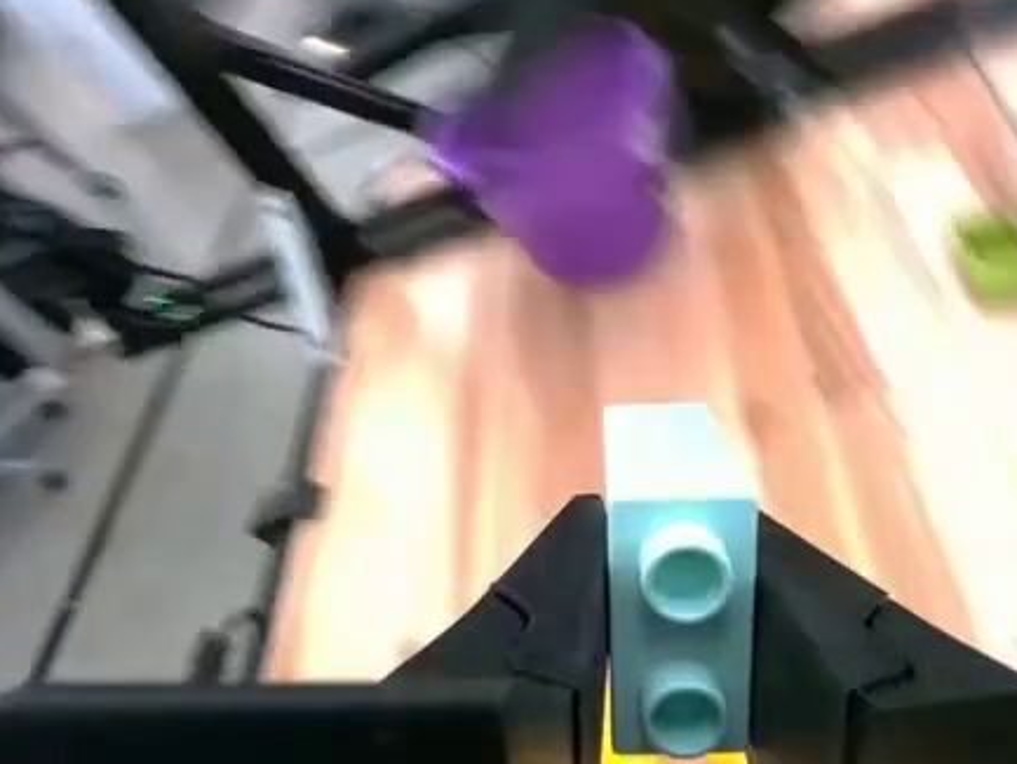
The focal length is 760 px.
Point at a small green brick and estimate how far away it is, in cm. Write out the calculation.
Position in the image: (999, 252)
Edges: (981, 213), (1010, 310)
Size in the image = sqrt((1010 - 981)^2 + (310 - 213)^2) = 101 px
True size: about 6.0 cm
Depth = focal length * true size / size in the image = 760 * 6.0 / 101 = 45.1 cm
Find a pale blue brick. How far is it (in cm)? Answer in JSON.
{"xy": [670, 591], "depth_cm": 8.1}
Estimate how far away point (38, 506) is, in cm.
229.9
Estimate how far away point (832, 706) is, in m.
0.06
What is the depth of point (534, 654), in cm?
6.3
